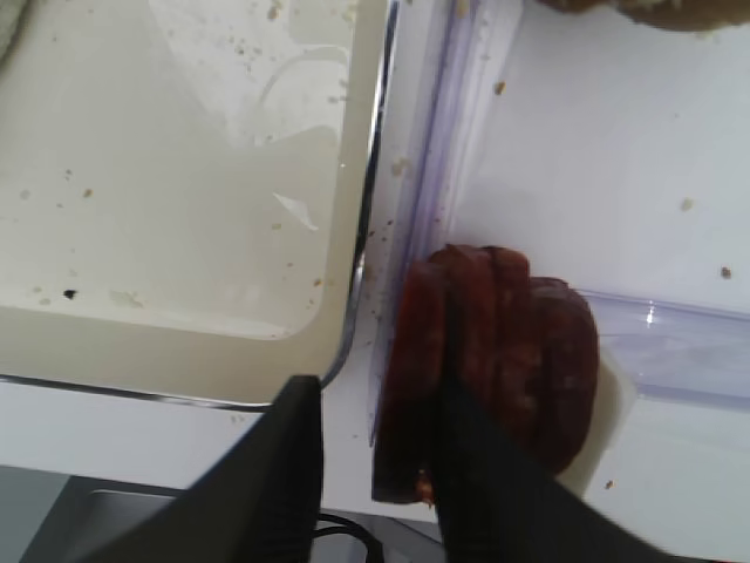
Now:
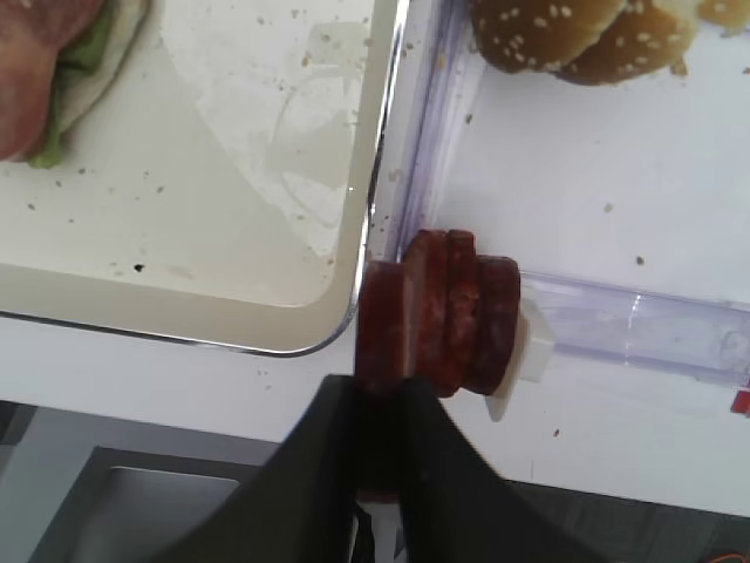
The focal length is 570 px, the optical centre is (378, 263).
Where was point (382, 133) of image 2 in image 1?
[380, 111]
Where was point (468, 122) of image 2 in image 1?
[498, 93]
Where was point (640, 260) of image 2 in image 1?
[726, 273]
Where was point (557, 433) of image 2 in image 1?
[609, 485]
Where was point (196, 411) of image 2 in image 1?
[157, 465]
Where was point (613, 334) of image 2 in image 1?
[686, 367]
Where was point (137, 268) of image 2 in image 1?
[68, 294]
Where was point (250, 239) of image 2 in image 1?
[211, 255]
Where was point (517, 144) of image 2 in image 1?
[565, 122]
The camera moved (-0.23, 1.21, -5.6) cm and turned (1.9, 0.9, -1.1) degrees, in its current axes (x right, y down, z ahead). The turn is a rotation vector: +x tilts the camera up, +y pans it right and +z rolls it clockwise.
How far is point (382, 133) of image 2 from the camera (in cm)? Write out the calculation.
Same point in image 1: (380, 111)
Lens distortion: small
Corrected for the turn = (380, 111) rotated by (-1.9, -0.9, 1.1) degrees = (374, 131)
Shift in x = 374 − 382 = -8 px, too small to triangulate
Depth ≈ 20.2 cm
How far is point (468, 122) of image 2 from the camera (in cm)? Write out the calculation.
Same point in image 1: (498, 93)
Lens distortion: small
Corrected for the turn = (498, 93) rotated by (-1.9, -0.9, 1.1) degrees = (491, 116)
Shift in x = 491 − 468 = 23 px
Pixels from centre = 491 − 378 = 113 px
Depth = (focal length × move right − pixels from centre × move ahead) / shift = (570 × (-0.23) − 113 × (-5.6)) / 23 = (-131.1 − (-632.8)) / 23 = 501.7 / 23 = 21.8 cm
